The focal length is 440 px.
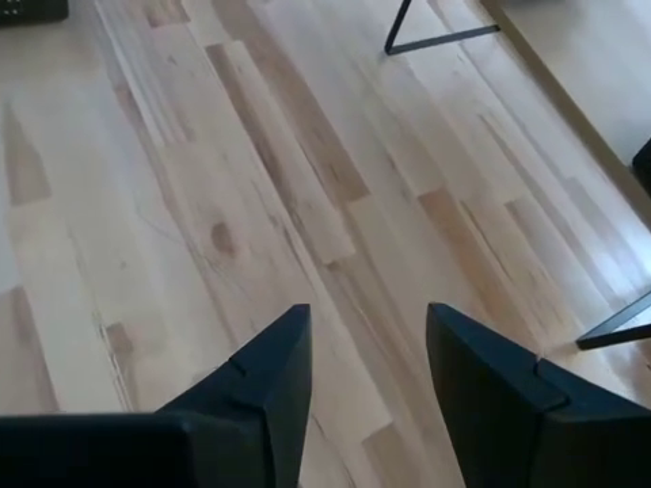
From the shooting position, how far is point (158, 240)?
38.1cm

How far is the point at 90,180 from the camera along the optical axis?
390 mm

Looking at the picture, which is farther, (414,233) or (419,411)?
(414,233)

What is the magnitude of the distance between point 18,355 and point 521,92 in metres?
0.60

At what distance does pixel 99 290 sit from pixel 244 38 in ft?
1.04

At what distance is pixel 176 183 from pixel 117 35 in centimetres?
19.0

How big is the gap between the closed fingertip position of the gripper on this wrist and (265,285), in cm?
28.4

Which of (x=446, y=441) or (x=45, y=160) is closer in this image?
(x=446, y=441)

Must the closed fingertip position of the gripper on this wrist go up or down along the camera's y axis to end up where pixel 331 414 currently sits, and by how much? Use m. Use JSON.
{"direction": "down", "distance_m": 0.118}

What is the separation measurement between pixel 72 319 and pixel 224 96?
0.26m

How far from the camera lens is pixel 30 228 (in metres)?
0.36

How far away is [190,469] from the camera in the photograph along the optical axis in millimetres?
36

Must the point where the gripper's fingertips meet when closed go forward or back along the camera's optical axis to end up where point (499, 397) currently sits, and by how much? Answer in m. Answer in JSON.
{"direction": "back", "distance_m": 0.040}

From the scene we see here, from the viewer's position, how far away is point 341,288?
0.40 metres

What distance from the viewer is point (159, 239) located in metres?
0.38

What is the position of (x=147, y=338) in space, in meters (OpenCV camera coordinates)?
(-0.140, 0.074, 0.347)

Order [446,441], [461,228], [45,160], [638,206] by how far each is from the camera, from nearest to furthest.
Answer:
[638,206] < [446,441] < [45,160] < [461,228]

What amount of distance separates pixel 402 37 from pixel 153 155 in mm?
344

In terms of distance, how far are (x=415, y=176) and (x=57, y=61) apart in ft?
1.24

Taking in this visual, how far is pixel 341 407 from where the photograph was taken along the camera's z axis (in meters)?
0.35

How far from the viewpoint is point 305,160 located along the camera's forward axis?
0.45 metres

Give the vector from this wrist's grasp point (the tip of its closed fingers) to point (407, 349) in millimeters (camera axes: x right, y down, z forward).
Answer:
(60, 74, 278)

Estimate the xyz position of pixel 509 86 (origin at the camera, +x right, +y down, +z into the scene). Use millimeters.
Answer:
(237, -204, 560)

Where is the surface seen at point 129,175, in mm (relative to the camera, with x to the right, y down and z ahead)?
(-177, -62, 400)

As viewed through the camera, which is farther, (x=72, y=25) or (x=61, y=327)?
(x=72, y=25)

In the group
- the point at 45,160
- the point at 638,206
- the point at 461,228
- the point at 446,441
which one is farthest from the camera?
the point at 461,228

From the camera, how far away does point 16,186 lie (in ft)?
1.23
